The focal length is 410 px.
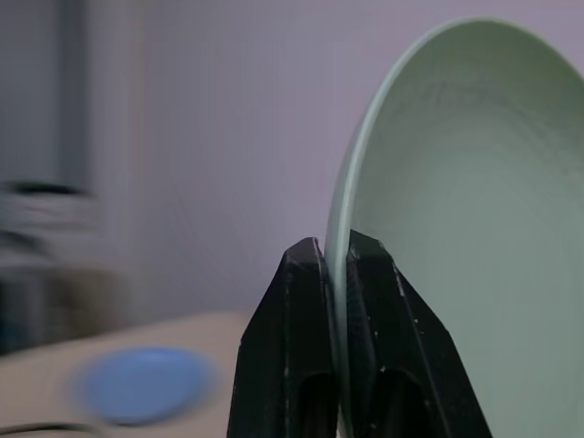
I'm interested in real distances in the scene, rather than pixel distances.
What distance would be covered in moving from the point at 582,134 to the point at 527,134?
0.027 m

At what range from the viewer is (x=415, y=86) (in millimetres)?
117

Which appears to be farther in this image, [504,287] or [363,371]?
[504,287]

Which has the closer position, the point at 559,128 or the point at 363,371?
the point at 363,371

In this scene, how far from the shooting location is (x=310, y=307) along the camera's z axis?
0.216 feet

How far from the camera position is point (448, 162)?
0.443ft

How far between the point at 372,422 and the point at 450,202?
0.296ft

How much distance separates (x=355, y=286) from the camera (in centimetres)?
7.1

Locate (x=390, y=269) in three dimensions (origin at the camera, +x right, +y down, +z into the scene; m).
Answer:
(0.018, 0.009, 0.072)

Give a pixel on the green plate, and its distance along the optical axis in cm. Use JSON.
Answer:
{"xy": [491, 234], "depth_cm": 14.6}

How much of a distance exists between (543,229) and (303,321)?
0.464 ft

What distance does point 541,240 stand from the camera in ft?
0.532

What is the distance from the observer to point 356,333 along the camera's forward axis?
0.067 m

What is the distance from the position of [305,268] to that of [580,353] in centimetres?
15.5

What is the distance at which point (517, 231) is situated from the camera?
155mm

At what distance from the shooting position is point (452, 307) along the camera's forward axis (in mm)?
129

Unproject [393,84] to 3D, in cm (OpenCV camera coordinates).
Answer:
(2.5, -3.4, 10.2)

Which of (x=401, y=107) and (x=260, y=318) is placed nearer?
(x=260, y=318)
